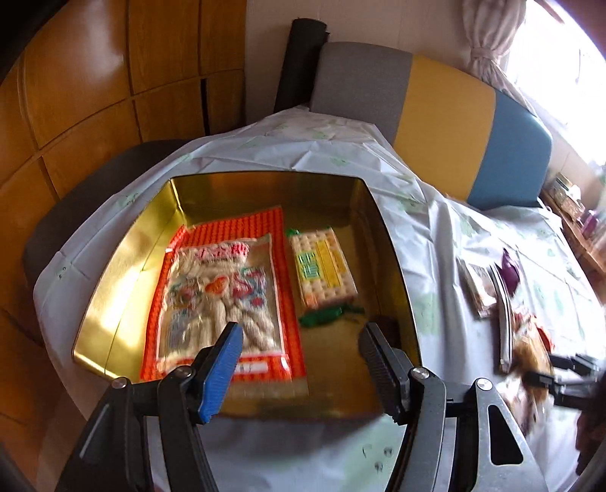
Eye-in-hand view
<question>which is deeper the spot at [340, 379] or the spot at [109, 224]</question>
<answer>the spot at [109, 224]</answer>
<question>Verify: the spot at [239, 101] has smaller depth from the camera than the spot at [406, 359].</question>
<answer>no</answer>
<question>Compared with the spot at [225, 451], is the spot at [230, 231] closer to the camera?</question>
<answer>no</answer>
